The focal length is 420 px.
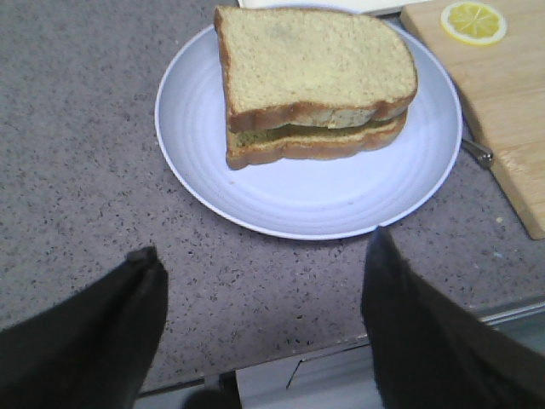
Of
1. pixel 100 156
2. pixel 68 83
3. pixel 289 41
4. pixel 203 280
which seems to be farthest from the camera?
pixel 68 83

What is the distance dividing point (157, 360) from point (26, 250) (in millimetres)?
121

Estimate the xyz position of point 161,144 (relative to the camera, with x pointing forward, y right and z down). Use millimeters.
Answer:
(290, -77, -29)

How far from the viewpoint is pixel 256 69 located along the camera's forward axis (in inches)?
11.12

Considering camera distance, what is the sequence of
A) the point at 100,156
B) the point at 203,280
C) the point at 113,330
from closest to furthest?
the point at 113,330, the point at 203,280, the point at 100,156

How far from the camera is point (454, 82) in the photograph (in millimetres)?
341

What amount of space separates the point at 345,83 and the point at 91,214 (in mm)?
200

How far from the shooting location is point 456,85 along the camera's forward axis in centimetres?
34.0

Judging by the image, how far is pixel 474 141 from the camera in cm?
32.1

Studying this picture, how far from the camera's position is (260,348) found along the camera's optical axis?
9.95 inches

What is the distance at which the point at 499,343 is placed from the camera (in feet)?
0.236

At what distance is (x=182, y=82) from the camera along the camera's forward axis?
1.103 feet

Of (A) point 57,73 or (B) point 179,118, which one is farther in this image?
(A) point 57,73

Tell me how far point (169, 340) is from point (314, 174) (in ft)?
0.494

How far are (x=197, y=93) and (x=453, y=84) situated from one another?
0.687 ft

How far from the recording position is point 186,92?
1.104ft

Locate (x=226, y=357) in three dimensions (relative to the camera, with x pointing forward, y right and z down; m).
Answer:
(0.250, -0.028, 0.102)

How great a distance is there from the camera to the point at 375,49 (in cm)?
30.9

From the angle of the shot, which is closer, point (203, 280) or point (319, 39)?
point (203, 280)

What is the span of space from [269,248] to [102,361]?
21.0 centimetres

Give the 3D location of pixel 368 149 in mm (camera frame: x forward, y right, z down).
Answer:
(318, 72, -27)

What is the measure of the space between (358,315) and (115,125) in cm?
23.7
